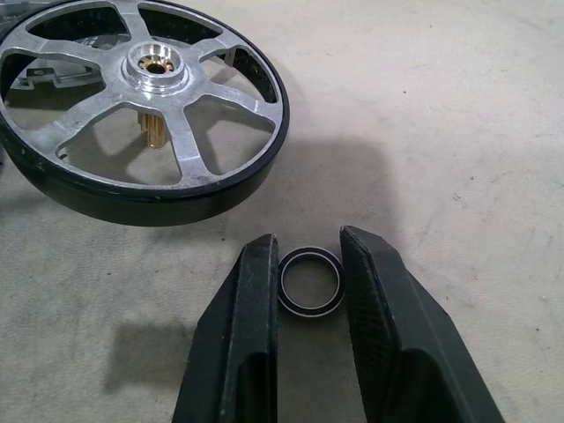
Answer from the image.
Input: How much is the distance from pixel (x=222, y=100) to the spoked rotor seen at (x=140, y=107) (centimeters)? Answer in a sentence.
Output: That's roughly 2.5 cm.
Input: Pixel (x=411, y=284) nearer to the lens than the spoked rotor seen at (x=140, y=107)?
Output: Yes
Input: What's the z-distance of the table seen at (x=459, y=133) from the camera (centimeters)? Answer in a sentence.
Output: It's 13.5 cm away.
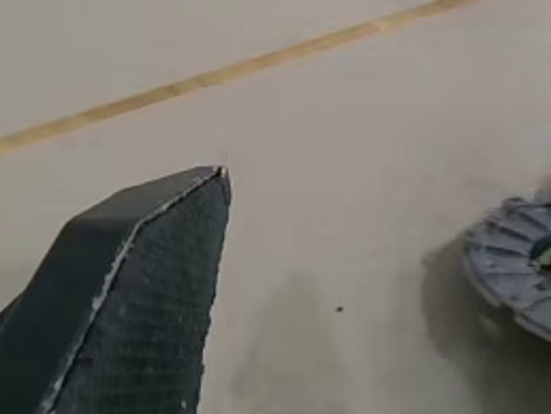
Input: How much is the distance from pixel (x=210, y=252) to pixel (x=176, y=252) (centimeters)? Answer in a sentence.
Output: That's roughly 1.4 cm.
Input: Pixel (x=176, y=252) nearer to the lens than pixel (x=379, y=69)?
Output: Yes
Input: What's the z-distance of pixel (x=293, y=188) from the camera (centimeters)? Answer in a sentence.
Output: It's 25.5 cm away.
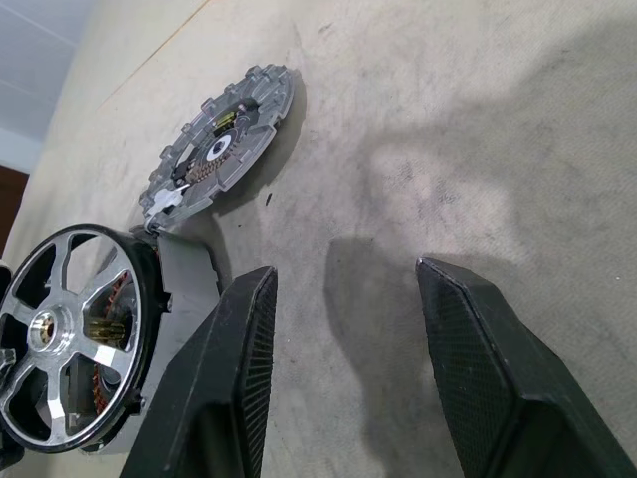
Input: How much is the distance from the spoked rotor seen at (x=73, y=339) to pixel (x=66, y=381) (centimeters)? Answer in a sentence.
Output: That's roughly 1.5 cm.
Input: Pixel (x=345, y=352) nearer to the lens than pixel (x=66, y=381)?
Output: Yes
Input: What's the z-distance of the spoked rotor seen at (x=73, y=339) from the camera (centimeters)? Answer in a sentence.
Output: It's 13.9 cm away.
